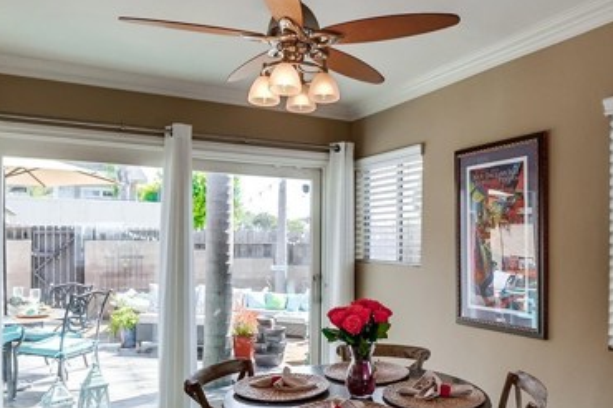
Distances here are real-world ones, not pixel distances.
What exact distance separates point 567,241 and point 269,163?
2.57 metres

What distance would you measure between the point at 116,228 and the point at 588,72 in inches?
132

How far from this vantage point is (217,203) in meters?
4.44

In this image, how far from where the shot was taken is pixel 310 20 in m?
2.26

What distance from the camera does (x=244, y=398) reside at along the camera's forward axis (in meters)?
2.20

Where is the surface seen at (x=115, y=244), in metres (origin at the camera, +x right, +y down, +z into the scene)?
(-1.43, 0.32, 4.15)

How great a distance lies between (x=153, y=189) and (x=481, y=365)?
272 centimetres

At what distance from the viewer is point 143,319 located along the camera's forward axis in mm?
4149

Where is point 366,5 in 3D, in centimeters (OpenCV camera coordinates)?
(32, -100, 276)

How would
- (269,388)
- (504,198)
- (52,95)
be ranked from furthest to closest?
1. (52,95)
2. (504,198)
3. (269,388)

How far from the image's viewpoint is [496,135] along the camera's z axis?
329 cm

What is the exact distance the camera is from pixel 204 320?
4363 millimetres

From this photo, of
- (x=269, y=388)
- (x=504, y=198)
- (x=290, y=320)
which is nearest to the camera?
(x=269, y=388)

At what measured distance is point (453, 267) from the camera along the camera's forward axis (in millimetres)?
3572

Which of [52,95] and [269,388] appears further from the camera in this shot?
[52,95]

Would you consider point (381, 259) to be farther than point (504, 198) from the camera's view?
Yes

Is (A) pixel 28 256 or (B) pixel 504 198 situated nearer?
(B) pixel 504 198

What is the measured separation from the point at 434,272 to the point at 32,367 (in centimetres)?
295

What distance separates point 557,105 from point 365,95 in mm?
1820

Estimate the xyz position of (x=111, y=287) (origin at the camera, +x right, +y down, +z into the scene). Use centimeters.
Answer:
(-146, 64, 413)

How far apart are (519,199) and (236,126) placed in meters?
2.35

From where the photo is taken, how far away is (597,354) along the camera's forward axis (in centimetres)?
255

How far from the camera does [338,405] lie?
1895mm
